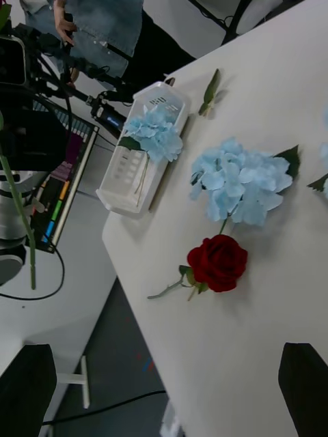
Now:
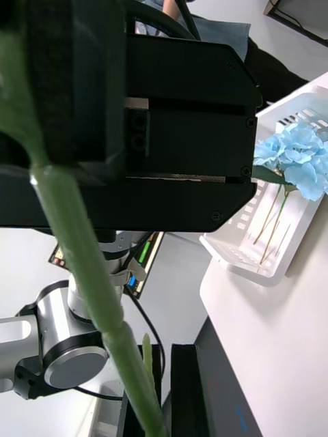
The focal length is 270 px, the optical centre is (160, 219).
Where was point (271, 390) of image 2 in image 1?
[137, 280]
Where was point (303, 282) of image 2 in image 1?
[157, 214]
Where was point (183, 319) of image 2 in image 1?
[98, 271]
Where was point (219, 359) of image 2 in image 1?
hidden
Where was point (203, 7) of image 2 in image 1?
out of view
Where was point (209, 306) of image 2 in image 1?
[107, 244]
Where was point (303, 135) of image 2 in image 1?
[153, 117]
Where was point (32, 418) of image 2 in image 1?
out of view
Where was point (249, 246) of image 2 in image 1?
[132, 195]
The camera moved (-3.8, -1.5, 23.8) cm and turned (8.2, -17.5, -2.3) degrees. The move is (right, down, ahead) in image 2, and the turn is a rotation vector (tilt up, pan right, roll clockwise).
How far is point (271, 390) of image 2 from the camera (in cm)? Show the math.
In image 1: (137, 280)
Lens distortion: too large to triangulate
Depth ~ 43.7 cm
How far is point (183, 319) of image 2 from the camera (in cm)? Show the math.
In image 1: (98, 271)
Lens distortion: small
Without the rotation = (98, 271) rotated by (-8.2, 17.5, 2.3) degrees = (178, 310)
Shift in y = 310 - 319 = -9 px, too small to triangulate
Depth ~ 261.8 cm
